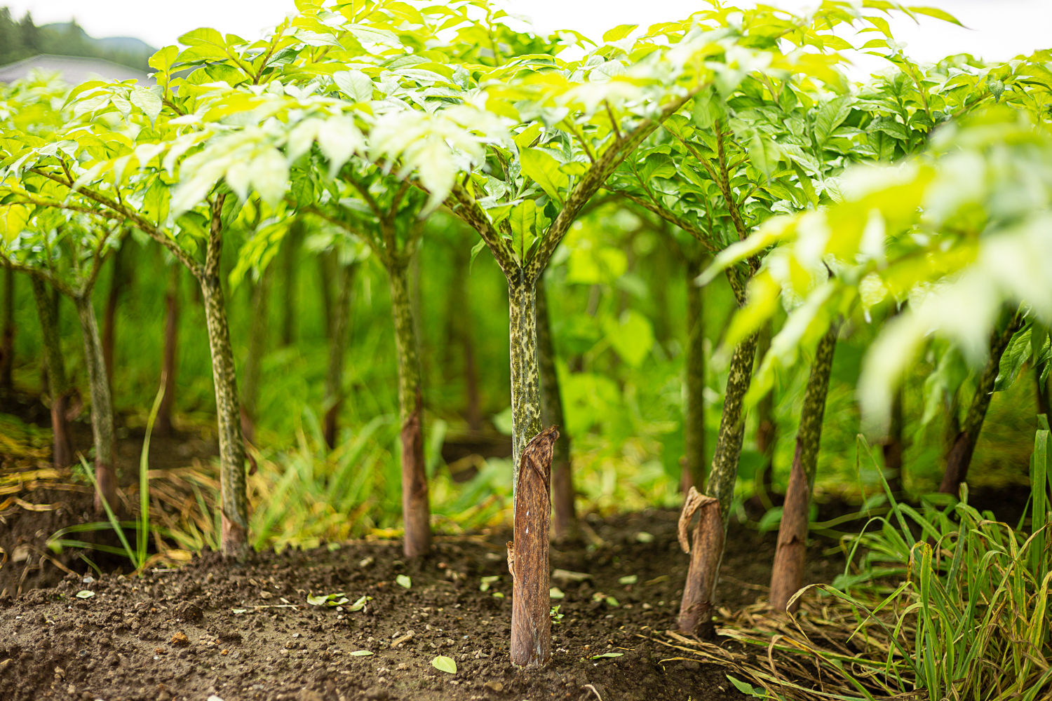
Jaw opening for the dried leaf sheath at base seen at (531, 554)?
To grasp the dried leaf sheath at base seen at (531, 554), the gripper must open about 30 mm.
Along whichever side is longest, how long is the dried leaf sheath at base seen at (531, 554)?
Based on the photo, the length of the dried leaf sheath at base seen at (531, 554) is estimated at 184 mm.
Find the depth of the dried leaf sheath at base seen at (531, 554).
The dried leaf sheath at base seen at (531, 554) is at a depth of 584 mm.
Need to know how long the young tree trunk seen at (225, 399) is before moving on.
The longest measurement of the young tree trunk seen at (225, 399) is around 352 mm.
